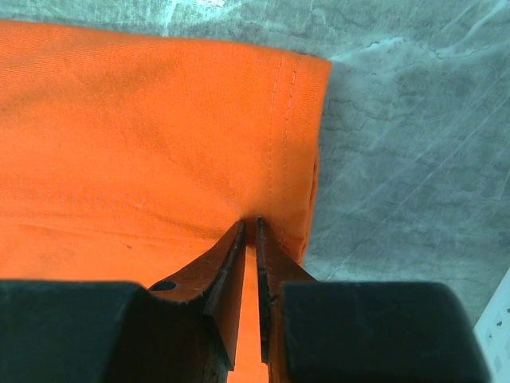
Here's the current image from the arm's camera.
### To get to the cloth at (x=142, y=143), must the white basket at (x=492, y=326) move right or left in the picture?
left

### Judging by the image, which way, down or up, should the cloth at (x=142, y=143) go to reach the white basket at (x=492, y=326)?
down

